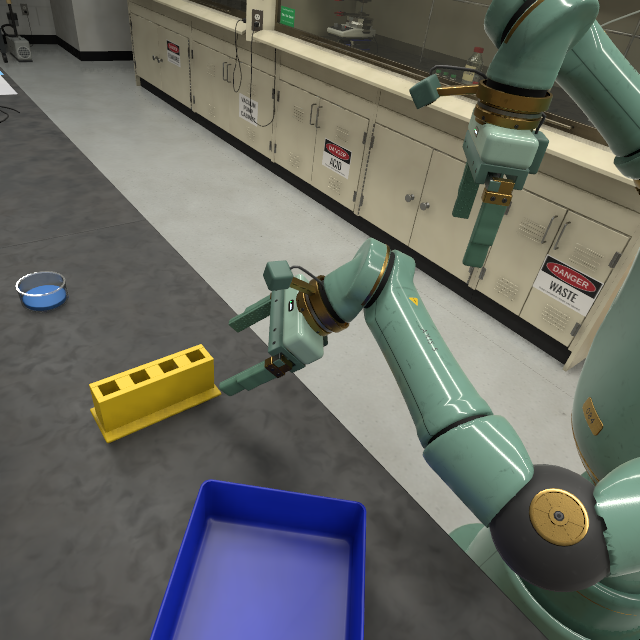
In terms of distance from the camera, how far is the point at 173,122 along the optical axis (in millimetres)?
4337

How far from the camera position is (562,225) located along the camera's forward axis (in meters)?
2.025

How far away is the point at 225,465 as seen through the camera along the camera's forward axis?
0.594m

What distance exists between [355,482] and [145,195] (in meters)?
2.965

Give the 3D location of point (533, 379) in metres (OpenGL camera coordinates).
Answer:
(0.946, -0.264, -2.150)

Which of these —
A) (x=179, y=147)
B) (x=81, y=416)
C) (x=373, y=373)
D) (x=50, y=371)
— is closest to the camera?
(x=81, y=416)

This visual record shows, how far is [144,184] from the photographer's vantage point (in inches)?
128.27

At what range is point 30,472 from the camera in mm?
557

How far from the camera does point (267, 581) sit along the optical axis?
0.490 metres

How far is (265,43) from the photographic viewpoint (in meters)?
3.054

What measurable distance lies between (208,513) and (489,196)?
43.9 centimetres

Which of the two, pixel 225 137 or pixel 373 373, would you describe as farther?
pixel 225 137

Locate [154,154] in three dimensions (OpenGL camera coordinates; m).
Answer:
(-1.259, 1.259, -3.694)

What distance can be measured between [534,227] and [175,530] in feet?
6.680

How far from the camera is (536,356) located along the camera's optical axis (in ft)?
7.489

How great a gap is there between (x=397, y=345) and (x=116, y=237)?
73.3cm

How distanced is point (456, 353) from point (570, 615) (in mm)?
1457

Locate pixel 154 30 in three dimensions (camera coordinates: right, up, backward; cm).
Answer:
(-150.6, 263.5, -441.8)

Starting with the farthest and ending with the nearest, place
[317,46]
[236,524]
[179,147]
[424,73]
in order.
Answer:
[179,147], [317,46], [424,73], [236,524]

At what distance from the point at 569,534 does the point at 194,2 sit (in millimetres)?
4544

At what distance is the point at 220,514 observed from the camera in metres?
0.533

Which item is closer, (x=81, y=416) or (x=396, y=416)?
(x=81, y=416)

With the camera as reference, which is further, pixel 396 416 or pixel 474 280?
pixel 474 280
